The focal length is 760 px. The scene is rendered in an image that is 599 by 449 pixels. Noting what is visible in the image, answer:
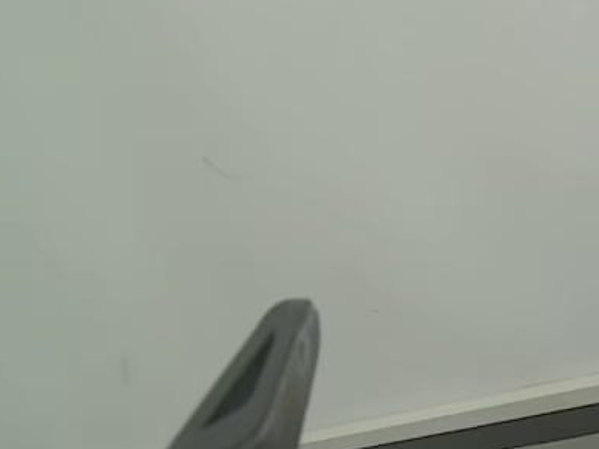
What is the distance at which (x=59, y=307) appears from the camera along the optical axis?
2.580ft

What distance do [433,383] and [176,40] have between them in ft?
1.244

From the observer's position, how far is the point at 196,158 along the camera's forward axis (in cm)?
66.0

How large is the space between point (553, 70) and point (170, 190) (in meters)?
0.337

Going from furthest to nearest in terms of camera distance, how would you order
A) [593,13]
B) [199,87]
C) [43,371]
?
[43,371], [199,87], [593,13]

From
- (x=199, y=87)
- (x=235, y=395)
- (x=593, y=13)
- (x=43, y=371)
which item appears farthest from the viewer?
(x=43, y=371)

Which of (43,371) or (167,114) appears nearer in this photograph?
(167,114)

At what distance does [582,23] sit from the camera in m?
0.514

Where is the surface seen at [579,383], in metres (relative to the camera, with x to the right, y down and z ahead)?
(0.259, 0.150, 0.670)

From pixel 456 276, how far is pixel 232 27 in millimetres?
270

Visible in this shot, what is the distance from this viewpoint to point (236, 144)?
0.642 m

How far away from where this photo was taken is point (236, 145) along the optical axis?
2.110ft

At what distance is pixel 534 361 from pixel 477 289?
0.320ft

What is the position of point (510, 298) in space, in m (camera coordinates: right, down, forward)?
(0.182, 0.065, 0.646)

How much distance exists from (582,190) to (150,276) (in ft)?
1.315

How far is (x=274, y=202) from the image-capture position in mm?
662

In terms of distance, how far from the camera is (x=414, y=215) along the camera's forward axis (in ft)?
2.065

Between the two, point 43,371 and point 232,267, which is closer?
point 232,267

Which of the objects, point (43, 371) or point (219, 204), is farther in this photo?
point (43, 371)

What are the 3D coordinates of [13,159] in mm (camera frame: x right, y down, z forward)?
(-238, -53, 710)

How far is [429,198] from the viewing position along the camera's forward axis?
2.027ft

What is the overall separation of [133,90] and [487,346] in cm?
37.0

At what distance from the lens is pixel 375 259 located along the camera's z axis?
2.173 ft
